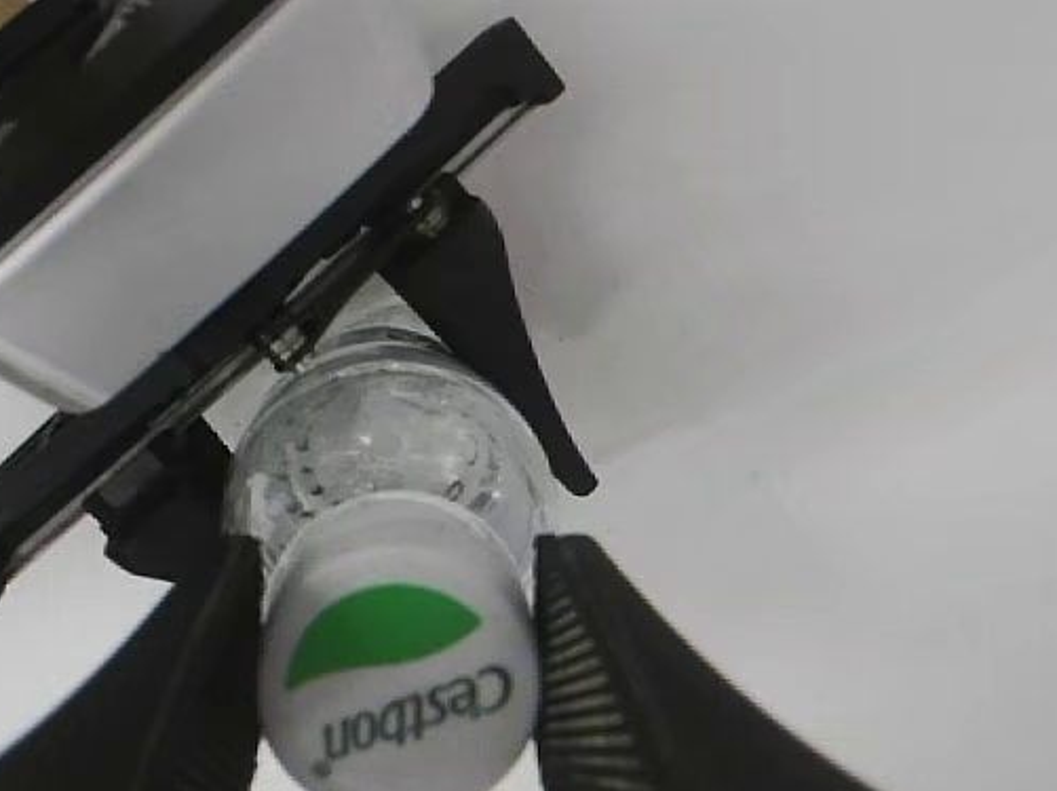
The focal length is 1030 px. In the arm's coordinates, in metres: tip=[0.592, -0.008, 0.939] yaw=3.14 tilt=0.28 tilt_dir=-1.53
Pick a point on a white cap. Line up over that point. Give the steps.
White cap: at (397, 659)
Going straight down, the gripper lands at: (402, 615)
Error right in the image ≈ -0.001 m
Error up in the image ≈ 0.002 m
Image right, in the arm's axes = (cos(yaw), sin(yaw)) = (cos(3.14), sin(3.14)) = (-1.000, 0.002)
Image up, in the arm's axes = (-sin(yaw), cos(yaw)) = (-0.002, -1.000)
Move = error right × image right + error up × image up = -0.001 × (-1.000, 0.002) + 0.002 × (-0.002, -1.000) = (0.001, -0.002) m
New position = tip + move = (0.592, -0.008) + (0.001, -0.002) = (0.593, -0.010) m
Distance to move = √(0.001² + (-0.002)²) = 0.002 m
Lined up already (within 0.02 m)? 0.002 < 0.02, so yes
